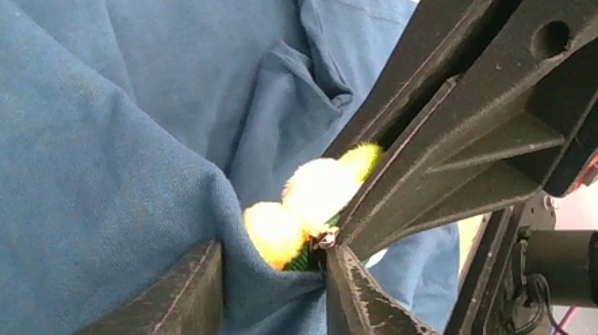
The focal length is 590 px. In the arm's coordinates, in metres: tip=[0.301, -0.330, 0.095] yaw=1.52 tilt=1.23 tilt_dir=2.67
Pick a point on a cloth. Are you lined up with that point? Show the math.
Cloth: pixel (39, 68)
Going straight down, the gripper lands at: (274, 254)
Error right in the picture ≈ -0.037 m
Error up in the picture ≈ 0.053 m
Picture right, in the arm's axes = (cos(yaw), sin(yaw)) = (cos(1.52), sin(1.52)) = (0.051, 0.999)
Picture up, in the arm's axes = (-sin(yaw), cos(yaw)) = (-0.999, 0.051)
Move = error right * picture right + error up * picture up = -0.037 * (0.051, 0.999) + 0.053 * (-0.999, 0.051) = (-0.055, -0.034) m
Target = tip + move = (0.301, -0.330) + (-0.055, -0.034) = (0.246, -0.364) m
Length of the move = sqrt((-0.055)^2 + (-0.034)^2) = 0.065 m
Lined up (within 0.02 m)? 0.065 >= 0.02, so no
